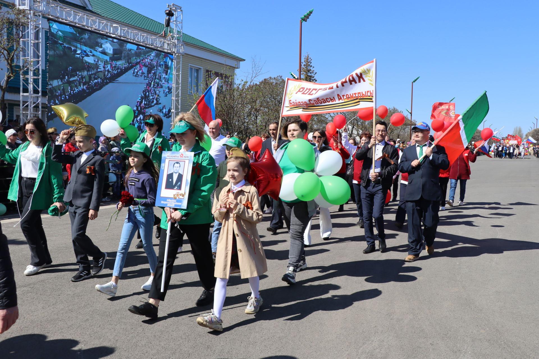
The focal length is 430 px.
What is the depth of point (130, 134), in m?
7.62
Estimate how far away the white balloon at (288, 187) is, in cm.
505.1
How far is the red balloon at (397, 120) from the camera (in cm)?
882.0
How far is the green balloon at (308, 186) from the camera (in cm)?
484.0
